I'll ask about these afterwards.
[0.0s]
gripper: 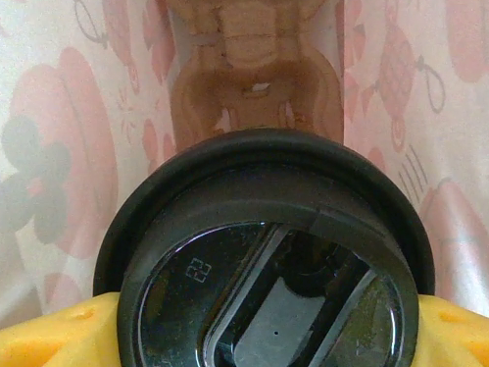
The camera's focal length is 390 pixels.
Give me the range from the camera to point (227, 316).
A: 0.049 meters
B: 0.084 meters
B
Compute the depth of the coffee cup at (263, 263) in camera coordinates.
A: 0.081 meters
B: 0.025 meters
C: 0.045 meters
A
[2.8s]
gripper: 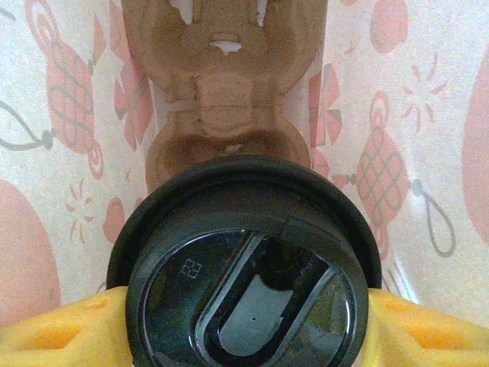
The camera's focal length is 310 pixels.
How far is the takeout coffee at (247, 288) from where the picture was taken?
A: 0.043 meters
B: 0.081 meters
B
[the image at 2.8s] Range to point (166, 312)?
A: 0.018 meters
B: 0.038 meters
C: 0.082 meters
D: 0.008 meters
C
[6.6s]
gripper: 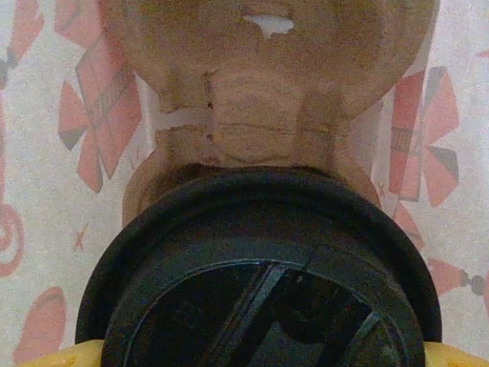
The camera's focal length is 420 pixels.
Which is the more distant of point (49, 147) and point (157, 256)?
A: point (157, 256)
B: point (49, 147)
B
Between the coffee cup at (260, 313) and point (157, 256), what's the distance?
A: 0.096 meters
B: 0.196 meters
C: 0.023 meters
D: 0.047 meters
C
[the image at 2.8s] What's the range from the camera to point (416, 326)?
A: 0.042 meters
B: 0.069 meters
B
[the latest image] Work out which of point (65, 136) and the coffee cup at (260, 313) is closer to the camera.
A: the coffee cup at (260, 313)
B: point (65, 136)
A
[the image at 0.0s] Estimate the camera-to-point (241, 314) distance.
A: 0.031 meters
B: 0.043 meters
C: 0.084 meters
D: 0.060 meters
C
